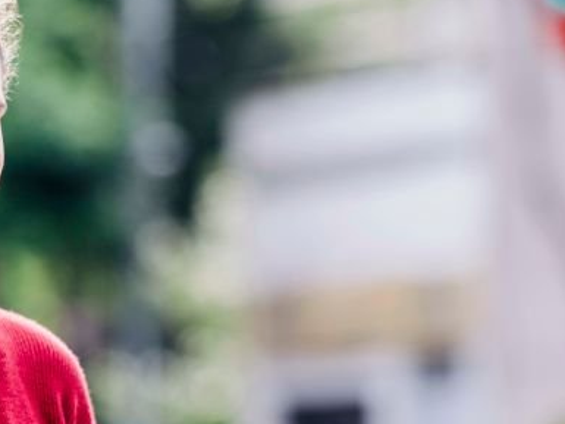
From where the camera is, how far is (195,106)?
2937 centimetres

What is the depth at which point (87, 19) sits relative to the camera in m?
20.6

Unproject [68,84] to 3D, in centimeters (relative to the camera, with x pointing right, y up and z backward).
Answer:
(-198, 118, -1983)

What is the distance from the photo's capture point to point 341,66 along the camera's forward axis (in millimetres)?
26537

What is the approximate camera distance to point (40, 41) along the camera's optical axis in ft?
65.5

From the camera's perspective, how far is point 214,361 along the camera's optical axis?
1429 inches

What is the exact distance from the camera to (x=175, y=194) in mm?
29726

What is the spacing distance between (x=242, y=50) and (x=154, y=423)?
10.1 meters

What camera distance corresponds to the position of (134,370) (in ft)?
64.6

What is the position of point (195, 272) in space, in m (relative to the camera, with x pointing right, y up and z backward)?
(-1.40, -0.97, -34.73)

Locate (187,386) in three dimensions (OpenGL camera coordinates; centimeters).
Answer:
(-160, -294, -3612)

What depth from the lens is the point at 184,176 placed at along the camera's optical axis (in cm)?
2951

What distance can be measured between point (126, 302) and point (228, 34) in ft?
35.5

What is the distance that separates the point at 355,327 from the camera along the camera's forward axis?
25.6 m
